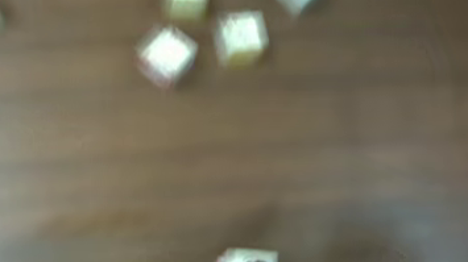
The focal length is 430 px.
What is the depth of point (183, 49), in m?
0.345
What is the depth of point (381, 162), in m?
0.367
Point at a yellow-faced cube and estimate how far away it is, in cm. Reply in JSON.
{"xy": [243, 32], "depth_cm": 35.3}
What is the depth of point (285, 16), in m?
0.396
